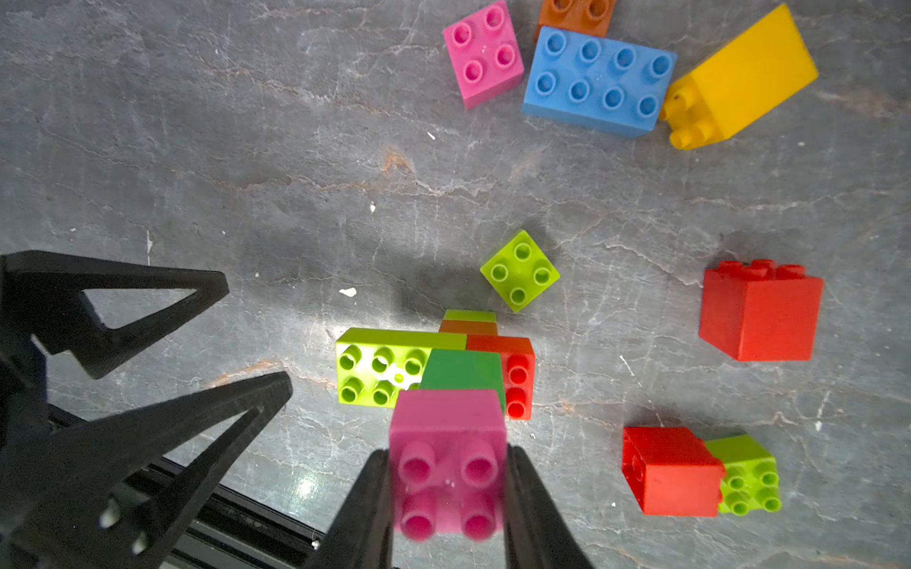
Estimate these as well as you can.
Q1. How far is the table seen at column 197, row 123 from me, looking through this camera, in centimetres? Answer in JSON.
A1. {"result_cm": 19.9}

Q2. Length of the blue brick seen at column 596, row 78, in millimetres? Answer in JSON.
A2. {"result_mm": 63}

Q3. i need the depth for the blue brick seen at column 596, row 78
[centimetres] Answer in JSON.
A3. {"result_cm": 15.1}

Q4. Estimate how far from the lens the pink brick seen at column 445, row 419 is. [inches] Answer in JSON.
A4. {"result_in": 3.4}

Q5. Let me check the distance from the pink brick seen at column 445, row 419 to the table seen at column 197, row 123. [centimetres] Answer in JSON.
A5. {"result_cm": 23.0}

